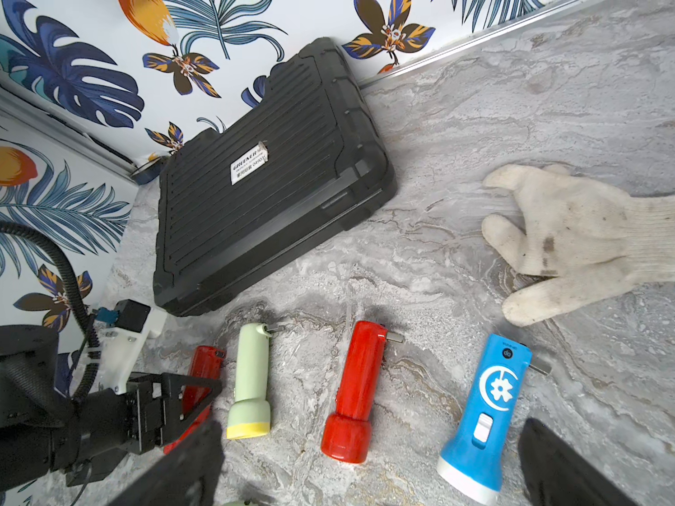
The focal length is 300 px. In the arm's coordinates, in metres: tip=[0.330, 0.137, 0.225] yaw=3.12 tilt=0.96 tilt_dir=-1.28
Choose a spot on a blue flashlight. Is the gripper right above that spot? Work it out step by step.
Blue flashlight: pixel (486, 411)
Where the gripper would land: (465, 425)
Gap right in the image ~ 0.018 m
Gap up in the image ~ 0.009 m
Image right, in the arm's axes = (cos(yaw), sin(yaw)) = (cos(3.12), sin(3.12)) = (-1.000, 0.022)
Image up, in the arm's axes = (-sin(yaw), cos(yaw)) = (-0.022, -1.000)
Move = gap right * image right + gap up * image up = 0.018 * (-1.000, 0.022) + 0.009 * (-0.022, -1.000) = (-0.018, -0.009) m
New position = tip + move = (0.330, 0.137) + (-0.018, -0.009) = (0.312, 0.128) m
Distance to move = sqrt((-0.018)**2 + (-0.009)**2) = 0.02012 m
Lined up (within 0.02 m)? 0.02012 >= 0.02, so no
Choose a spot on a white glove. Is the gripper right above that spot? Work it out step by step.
White glove: pixel (595, 240)
Where the gripper would land: (465, 425)
Gap right in the image ~ 0.126 m
Gap up in the image ~ 0.139 m
Image right, in the arm's axes = (cos(yaw), sin(yaw)) = (cos(3.12), sin(3.12)) = (-1.000, 0.022)
Image up, in the arm's axes = (-sin(yaw), cos(yaw)) = (-0.022, -1.000)
Move = gap right * image right + gap up * image up = 0.126 * (-1.000, 0.022) + 0.139 * (-0.022, -1.000) = (-0.129, -0.136) m
New position = tip + move = (0.330, 0.137) + (-0.129, -0.136) = (0.201, 0.001) m
Distance to move = sqrt((-0.129)**2 + (-0.136)**2) = 0.187 m
Lined up (within 0.02 m)? 0.187 >= 0.02, so no
